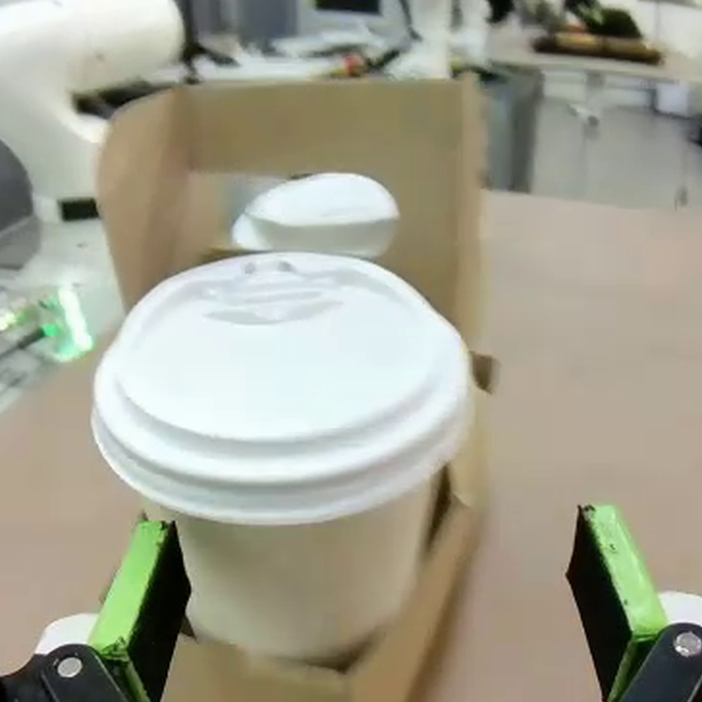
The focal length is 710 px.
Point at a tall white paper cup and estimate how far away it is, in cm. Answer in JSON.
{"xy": [284, 394], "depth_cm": 14.6}
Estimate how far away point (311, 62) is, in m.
2.263
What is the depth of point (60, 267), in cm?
71.5
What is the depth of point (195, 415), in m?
0.142
